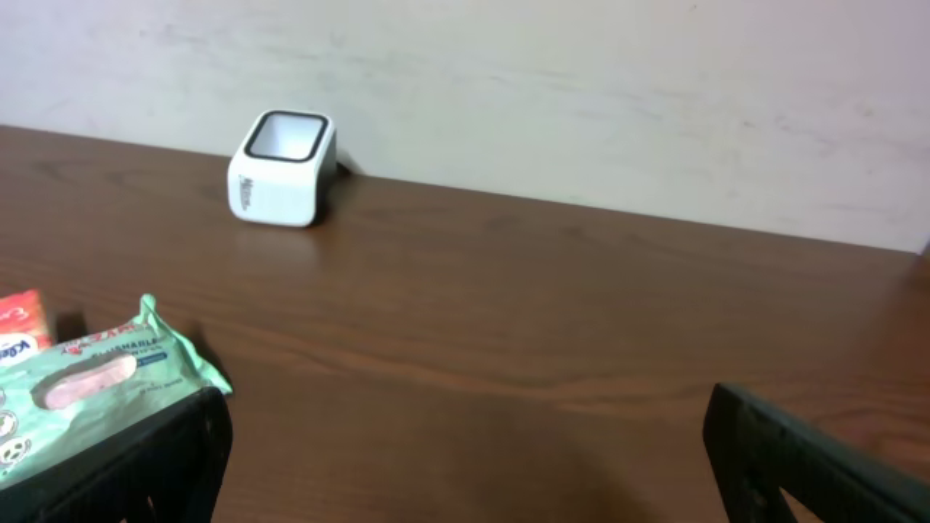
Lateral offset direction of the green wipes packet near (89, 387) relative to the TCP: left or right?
left

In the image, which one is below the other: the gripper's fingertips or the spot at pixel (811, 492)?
The spot at pixel (811, 492)

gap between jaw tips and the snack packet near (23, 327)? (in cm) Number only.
31.8

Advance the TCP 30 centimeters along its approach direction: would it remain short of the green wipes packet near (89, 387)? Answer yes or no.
No

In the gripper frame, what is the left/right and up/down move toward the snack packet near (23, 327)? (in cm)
left by 26.1 / down by 8.1

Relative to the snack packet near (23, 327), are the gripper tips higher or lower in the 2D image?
Lower

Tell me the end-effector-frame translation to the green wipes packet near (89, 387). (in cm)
left by 19.7 / down by 9.3 / forward by 12.3

